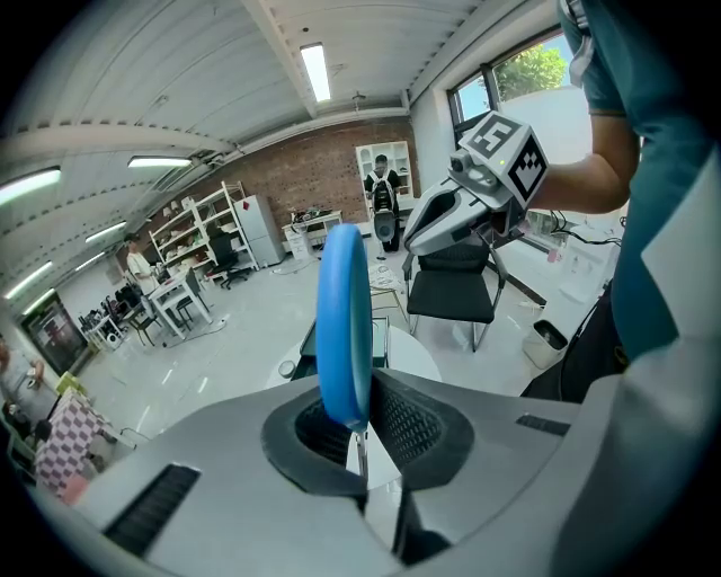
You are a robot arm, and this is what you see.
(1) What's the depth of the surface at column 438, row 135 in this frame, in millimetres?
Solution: 2328 mm
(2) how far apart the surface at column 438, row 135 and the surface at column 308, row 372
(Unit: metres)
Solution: 3.847 m
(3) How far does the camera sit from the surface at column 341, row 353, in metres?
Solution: 0.058 m
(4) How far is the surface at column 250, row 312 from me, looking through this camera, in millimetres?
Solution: 2259 mm
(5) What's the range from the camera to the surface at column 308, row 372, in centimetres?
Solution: 48.4 cm
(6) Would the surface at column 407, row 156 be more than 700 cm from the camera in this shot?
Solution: No
